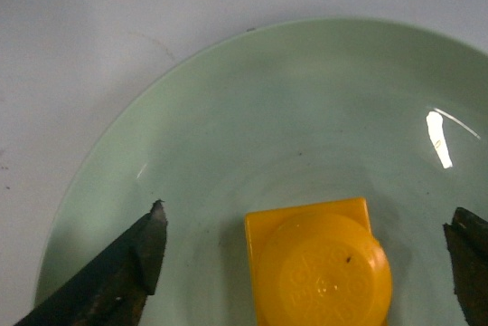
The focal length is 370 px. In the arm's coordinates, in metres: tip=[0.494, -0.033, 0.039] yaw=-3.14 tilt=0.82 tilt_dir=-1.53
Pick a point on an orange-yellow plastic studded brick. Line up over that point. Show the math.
Orange-yellow plastic studded brick: pixel (320, 281)
Going straight down, the gripper lands at: (304, 226)
Offset right in the image ≈ 0.003 m
Offset up in the image ≈ -0.013 m
Image right, in the arm's axes = (cos(yaw), sin(yaw)) = (cos(-3.14), sin(-3.14)) = (-1.000, -0.002)
Image up, in the arm's axes = (-sin(yaw), cos(yaw)) = (0.002, -1.000)
Move = offset right * image right + offset up * image up = 0.003 * (-1.000, -0.002) + (-0.013) * (0.002, -1.000) = (-0.003, 0.013) m
New position = tip + move = (0.494, -0.033) + (-0.003, 0.013) = (0.491, -0.020) m
Length of the move = sqrt((-0.003)^2 + 0.013^2) = 0.013 m
Lined up to begin with (within 0.02 m)? 0.013 < 0.02, so yes
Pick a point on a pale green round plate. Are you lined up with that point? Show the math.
Pale green round plate: pixel (336, 119)
Going straight down, the gripper lands at: (304, 226)
Offset right in the image ≈ 0.014 m
Offset up in the image ≈ 0.038 m
Image right, in the arm's axes = (cos(yaw), sin(yaw)) = (cos(-3.14), sin(-3.14)) = (-1.000, -0.002)
Image up, in the arm's axes = (-sin(yaw), cos(yaw)) = (0.002, -1.000)
Move = offset right * image right + offset up * image up = 0.014 * (-1.000, -0.002) + 0.038 * (0.002, -1.000) = (-0.014, -0.038) m
New position = tip + move = (0.494, -0.033) + (-0.014, -0.038) = (0.480, -0.071) m
Length of the move = sqrt((-0.014)^2 + (-0.038)^2) = 0.040 m
Lined up (within 0.02 m)? 0.040 >= 0.02, so no
